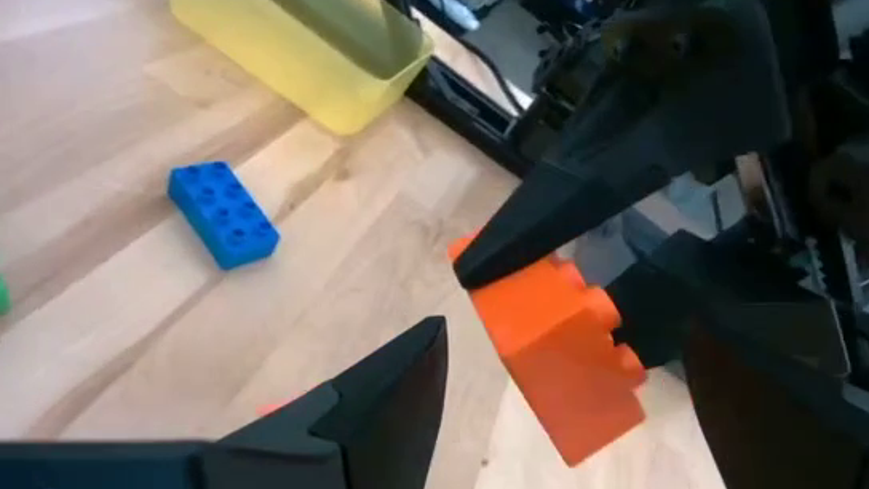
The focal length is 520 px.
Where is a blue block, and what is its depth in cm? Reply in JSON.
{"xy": [211, 197], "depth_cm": 29.2}
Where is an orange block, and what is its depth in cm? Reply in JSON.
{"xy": [548, 315], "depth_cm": 9.9}
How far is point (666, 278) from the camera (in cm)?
14.7
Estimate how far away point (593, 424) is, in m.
0.100
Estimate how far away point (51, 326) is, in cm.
22.8
